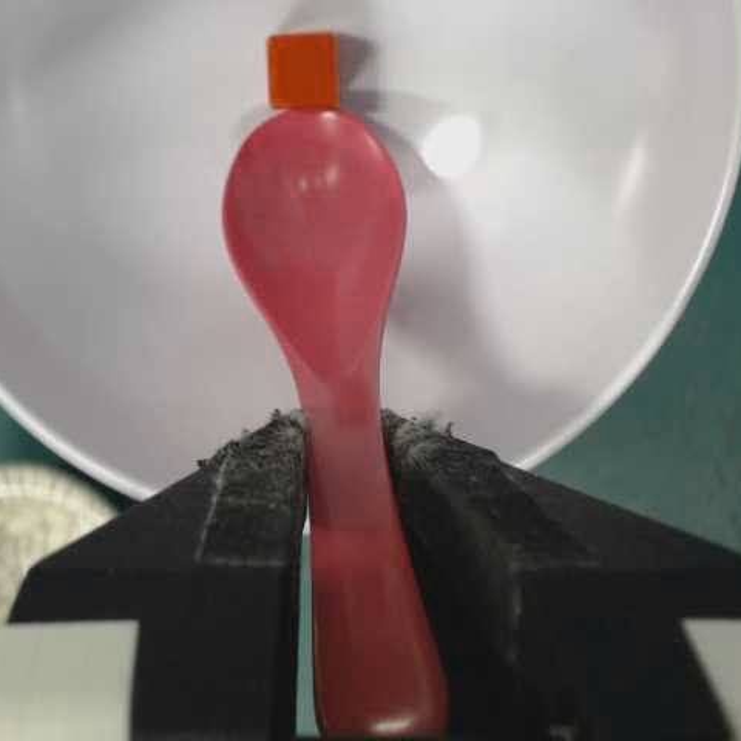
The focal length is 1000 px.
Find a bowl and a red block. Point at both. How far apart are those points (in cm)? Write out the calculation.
Bowl: at (51, 232), depth ≈ 21.7 cm
Red block: at (304, 70), depth ≈ 20.8 cm
Gap across the image ≈ 6.3 cm
Depth gap = 21.7 − 20.8 = 0.9 cm
Total distance = √(gap across the image² + depth gap²) = √(6.3² + 0.9²) = 6.4 cm
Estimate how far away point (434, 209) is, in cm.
22.4
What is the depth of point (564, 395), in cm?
18.6
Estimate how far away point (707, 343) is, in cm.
24.2
